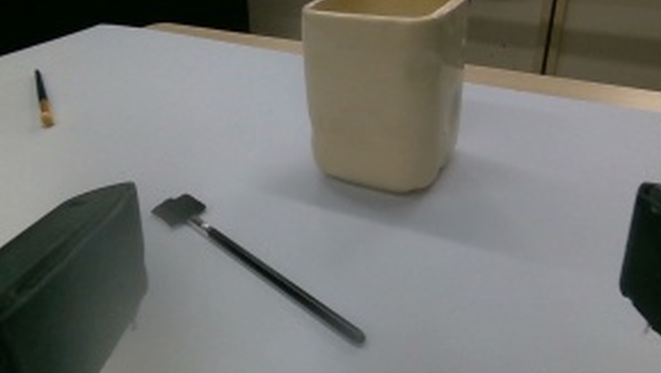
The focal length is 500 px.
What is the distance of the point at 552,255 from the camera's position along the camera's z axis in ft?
0.850

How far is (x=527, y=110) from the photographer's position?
0.403 metres

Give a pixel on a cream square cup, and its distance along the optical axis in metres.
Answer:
(383, 85), 0.269 metres

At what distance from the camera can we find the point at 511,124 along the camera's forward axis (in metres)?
0.384

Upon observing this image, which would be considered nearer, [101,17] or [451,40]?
[451,40]

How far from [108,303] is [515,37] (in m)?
1.591

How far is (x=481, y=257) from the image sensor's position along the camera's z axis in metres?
0.261

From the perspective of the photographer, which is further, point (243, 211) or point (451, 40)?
point (243, 211)

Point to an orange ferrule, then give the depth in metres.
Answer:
(42,99), 0.461 metres

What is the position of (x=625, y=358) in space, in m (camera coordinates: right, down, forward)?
(0.122, 0.071, 0.205)

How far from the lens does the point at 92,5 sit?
120.9 centimetres

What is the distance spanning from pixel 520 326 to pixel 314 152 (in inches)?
6.46

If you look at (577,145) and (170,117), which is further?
(170,117)

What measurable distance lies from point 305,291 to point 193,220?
93 mm

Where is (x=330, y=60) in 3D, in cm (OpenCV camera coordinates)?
(0.0, -7.1, 27.6)

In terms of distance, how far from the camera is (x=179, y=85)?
1.607 ft

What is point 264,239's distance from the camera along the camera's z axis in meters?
0.284

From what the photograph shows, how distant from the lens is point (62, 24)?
3.799 ft

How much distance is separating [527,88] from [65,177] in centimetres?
42.0
